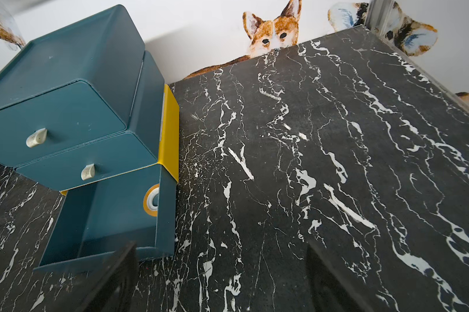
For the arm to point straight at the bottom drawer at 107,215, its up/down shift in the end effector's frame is 8 inches down.
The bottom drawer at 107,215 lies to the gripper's left.
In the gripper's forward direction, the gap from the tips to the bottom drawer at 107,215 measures 8 inches.
